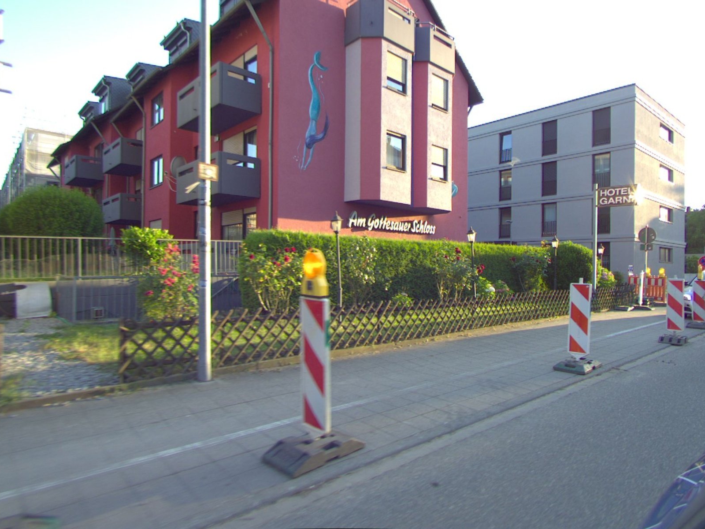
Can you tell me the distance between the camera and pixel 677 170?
3385 centimetres

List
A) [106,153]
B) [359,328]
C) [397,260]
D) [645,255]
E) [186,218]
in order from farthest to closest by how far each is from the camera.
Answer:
[645,255] → [106,153] → [186,218] → [397,260] → [359,328]

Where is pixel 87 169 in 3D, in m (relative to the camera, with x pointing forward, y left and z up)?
(25.80, 15.96, 5.49)

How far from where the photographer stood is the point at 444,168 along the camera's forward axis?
18224 millimetres

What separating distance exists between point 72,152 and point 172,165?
18.6 meters

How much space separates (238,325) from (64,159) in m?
33.2

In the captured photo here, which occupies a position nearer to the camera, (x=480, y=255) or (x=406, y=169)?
(x=480, y=255)

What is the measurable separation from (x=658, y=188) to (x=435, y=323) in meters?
29.3

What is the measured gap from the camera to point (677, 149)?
110 ft

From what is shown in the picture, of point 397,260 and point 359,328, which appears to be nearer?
point 359,328

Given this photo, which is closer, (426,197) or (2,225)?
(2,225)

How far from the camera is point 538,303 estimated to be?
14274 mm

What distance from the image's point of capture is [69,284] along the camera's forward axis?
10131mm

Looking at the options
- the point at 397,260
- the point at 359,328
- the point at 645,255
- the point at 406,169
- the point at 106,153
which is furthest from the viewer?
the point at 645,255

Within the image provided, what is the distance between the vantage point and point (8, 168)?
177 feet

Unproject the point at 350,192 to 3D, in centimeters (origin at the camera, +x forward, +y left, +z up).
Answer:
(1573, 8, 250)

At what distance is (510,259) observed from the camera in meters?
16.4

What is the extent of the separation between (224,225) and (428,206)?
8.20m

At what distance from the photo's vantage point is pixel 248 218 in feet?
53.0

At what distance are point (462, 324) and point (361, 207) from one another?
26.5 feet

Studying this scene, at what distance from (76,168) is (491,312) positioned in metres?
25.7

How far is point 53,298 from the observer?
391 inches

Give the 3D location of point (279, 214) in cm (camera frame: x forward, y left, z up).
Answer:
(1402, 235, 156)
